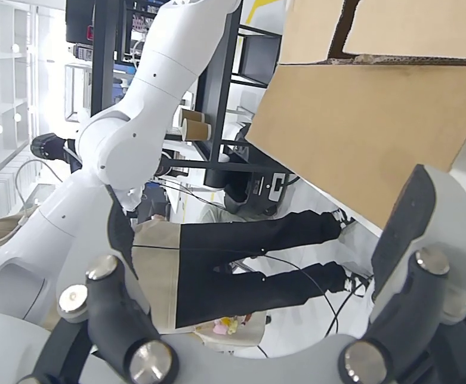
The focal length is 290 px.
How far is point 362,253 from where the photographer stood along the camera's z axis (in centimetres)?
122.2

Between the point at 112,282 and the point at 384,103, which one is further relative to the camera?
the point at 384,103

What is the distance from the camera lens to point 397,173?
7.62 inches

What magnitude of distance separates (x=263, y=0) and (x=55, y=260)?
2.336 metres

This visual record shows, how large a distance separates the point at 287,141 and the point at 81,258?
0.270 m

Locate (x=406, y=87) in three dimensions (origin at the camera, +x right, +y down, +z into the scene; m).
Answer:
(0.130, -0.076, 0.195)

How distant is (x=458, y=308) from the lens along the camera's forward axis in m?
0.073

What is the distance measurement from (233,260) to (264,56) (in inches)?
58.75

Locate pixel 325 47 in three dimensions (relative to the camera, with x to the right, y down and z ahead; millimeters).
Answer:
(99, -158, 294)

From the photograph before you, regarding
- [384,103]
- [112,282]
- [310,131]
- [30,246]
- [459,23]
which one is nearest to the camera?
[112,282]

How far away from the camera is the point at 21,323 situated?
13.29 inches

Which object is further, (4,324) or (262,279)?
(262,279)

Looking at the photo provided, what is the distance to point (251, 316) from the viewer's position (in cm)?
138.9

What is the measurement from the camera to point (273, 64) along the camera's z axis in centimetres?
189.4

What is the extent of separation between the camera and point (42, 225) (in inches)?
18.32

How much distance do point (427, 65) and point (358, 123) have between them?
0.236 feet

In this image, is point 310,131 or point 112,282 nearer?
point 112,282

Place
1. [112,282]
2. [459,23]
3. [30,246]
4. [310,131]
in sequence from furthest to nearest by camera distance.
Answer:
[30,246]
[310,131]
[459,23]
[112,282]

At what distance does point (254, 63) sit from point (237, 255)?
5.044 ft

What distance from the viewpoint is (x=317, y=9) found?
0.308m

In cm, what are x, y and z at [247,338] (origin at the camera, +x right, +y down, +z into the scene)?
(6.2, 65.0, 135.4)

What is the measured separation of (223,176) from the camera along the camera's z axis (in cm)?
167.3

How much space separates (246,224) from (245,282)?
0.223 meters
